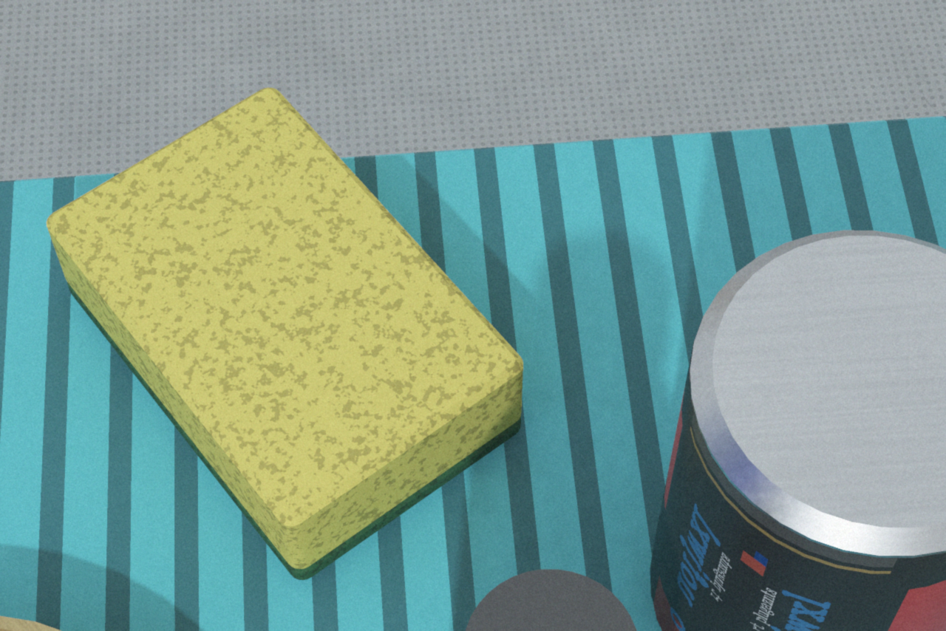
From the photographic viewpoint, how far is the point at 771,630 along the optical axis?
397 mm

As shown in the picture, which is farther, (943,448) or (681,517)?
(681,517)

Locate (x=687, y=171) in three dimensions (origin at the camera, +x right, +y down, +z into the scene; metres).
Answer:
(0.061, -0.041, 0.528)

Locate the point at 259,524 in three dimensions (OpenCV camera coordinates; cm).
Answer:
(-5.3, 5.2, 46.1)

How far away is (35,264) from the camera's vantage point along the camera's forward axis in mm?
513

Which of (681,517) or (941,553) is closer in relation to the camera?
(941,553)

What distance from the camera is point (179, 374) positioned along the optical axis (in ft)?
1.49

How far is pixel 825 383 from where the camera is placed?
36.7cm

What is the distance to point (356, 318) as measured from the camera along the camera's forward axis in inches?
18.20

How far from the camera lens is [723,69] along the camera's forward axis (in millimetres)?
1658

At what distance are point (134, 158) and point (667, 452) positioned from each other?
1190 mm

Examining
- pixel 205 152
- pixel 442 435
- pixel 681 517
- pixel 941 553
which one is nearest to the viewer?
pixel 941 553

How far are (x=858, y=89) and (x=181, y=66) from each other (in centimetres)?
60.0

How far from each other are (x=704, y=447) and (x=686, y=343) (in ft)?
0.44

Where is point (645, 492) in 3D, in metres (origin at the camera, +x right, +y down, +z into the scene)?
(0.044, 0.045, 0.477)

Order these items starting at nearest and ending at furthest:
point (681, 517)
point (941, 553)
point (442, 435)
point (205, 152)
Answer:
1. point (941, 553)
2. point (681, 517)
3. point (442, 435)
4. point (205, 152)

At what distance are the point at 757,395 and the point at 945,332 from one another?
0.135 feet

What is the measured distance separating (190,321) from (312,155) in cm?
5.8

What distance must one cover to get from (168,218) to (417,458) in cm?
9.1

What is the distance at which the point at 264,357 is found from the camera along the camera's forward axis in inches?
17.98

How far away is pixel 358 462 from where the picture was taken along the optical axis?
0.44m

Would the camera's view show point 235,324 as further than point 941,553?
Yes

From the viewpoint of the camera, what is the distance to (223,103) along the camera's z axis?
1.64 meters
